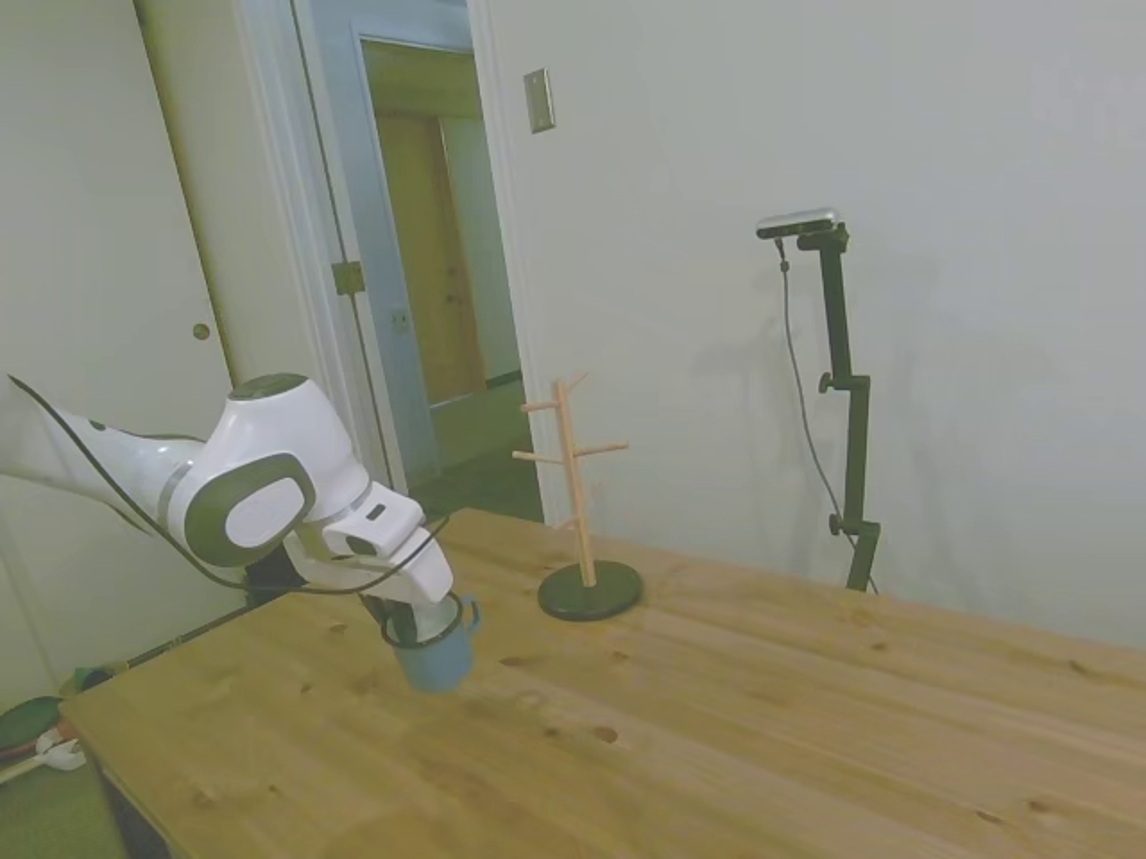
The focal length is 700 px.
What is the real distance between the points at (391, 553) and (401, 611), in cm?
13.6
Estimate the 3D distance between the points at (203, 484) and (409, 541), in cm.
19.2
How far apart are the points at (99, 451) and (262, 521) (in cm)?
15.0
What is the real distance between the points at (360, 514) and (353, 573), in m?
0.092
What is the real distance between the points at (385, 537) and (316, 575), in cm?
16.8
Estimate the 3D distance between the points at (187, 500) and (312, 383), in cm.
14.6
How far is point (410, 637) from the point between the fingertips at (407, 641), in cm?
1.1
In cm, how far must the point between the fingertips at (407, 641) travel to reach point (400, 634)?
3.2
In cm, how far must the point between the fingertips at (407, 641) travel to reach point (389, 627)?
3.7
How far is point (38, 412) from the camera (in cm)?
53.2
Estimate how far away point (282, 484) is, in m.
0.590
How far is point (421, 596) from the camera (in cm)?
69.6
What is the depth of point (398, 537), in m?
0.664
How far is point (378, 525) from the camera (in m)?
0.664
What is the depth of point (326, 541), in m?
0.671
